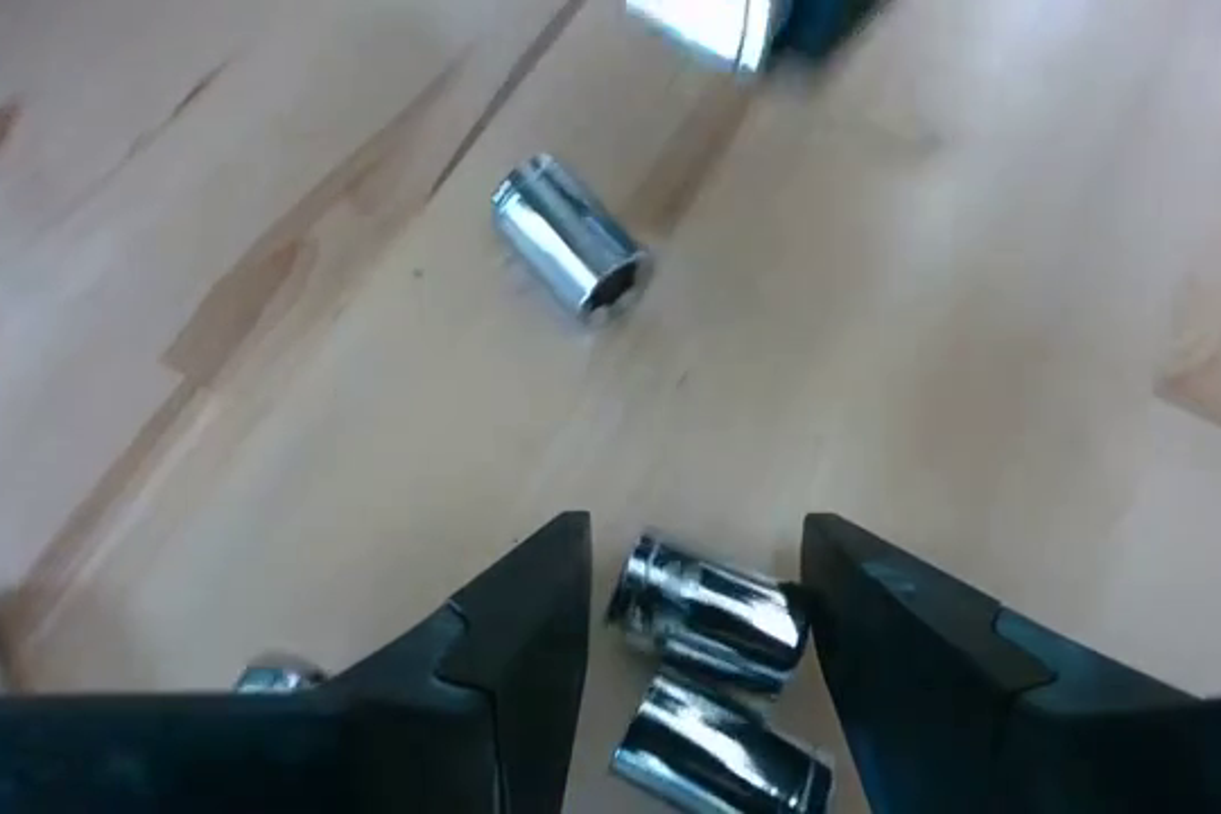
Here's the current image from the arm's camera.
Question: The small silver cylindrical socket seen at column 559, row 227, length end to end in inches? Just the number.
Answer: 1

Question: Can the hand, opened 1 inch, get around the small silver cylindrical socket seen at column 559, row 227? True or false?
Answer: True

